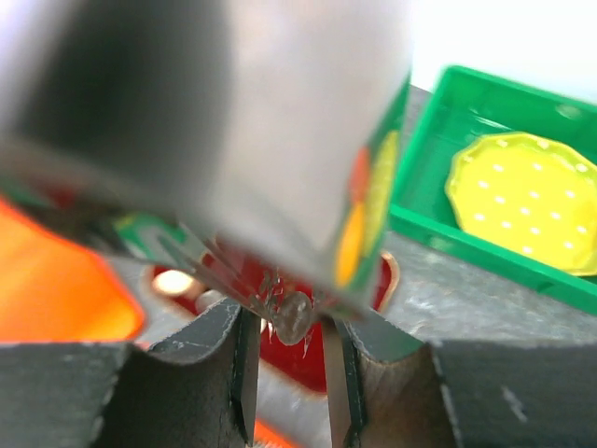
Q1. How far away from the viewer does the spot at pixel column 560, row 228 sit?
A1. Looks like 41.2 cm.

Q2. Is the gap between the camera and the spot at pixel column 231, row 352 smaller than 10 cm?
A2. Yes.

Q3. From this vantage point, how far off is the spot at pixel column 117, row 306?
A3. Roughly 39.9 cm.

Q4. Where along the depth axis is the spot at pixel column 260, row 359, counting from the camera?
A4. It's roughly 36.8 cm from the lens.

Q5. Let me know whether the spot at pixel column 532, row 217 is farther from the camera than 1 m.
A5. No.

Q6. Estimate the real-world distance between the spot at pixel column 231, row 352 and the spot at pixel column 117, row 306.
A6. Roughly 38.1 cm in a straight line.

